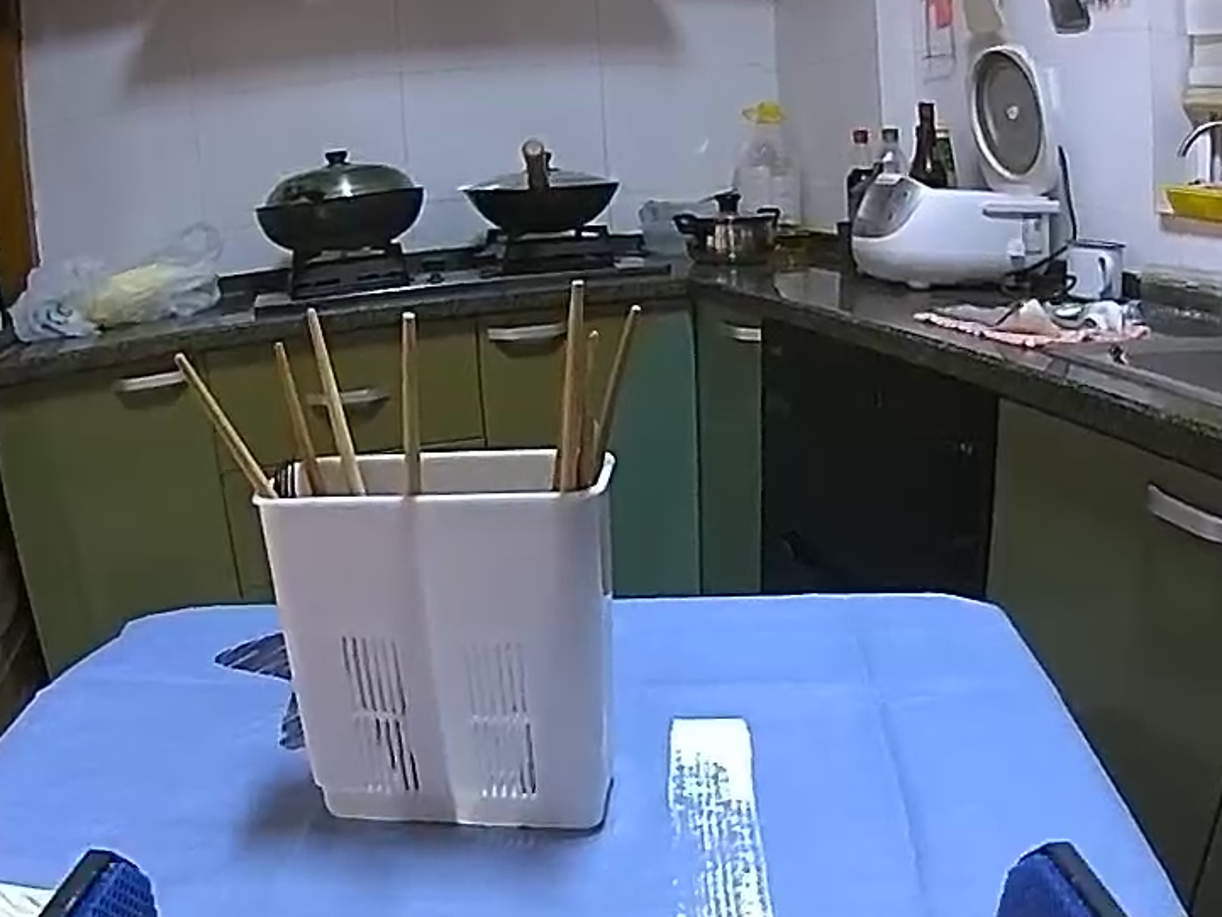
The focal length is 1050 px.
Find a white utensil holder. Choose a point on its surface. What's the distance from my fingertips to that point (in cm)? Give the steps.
Where the fingertips would meet: pixel (573, 867), depth ≈ 12.9 cm
White utensil holder: pixel (446, 628), depth ≈ 42.0 cm
Forward = object depth - fingertip depth = 42.0 - 12.9 = 29.1 cm
Right of the fingertips ≈ -4.9 cm
Down from the fingertips ≈ -1.7 cm
Straight-line distance = √(forward² + right² + down²) = √(29.1² + (-4.9)² + (-1.7)²) = 29.6 cm
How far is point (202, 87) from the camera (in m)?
1.956
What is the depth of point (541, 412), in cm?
184.1
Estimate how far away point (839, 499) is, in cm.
143.7
